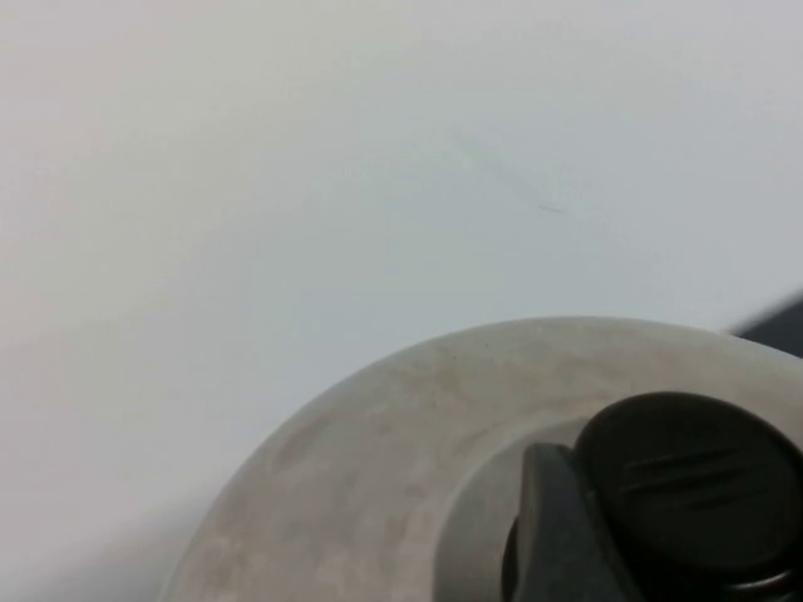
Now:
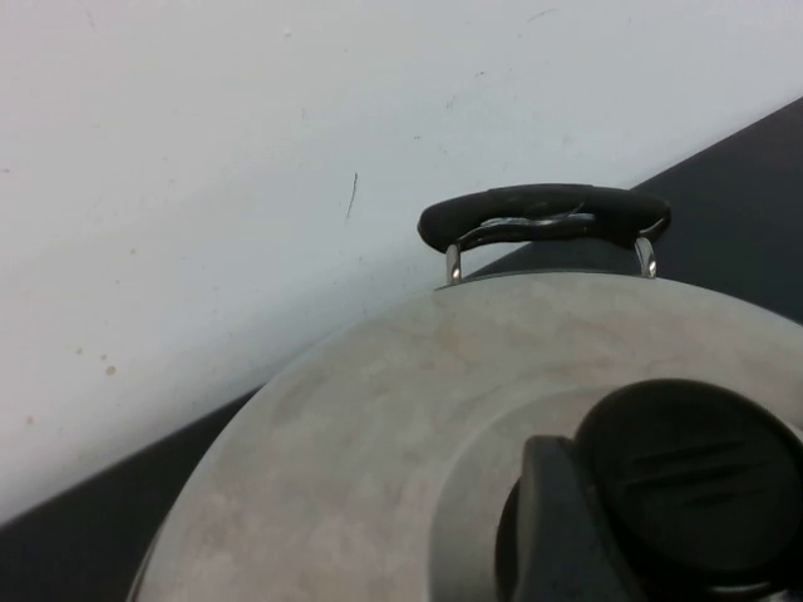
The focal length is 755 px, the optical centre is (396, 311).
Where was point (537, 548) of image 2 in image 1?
on the gripper
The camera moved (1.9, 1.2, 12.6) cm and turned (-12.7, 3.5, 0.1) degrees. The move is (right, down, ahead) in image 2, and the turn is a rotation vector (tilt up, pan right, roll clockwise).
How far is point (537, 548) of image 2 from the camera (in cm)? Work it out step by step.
Same point in image 1: it moves with the camera, so can't triangulate
Depth by eye ≈ 8.1 cm
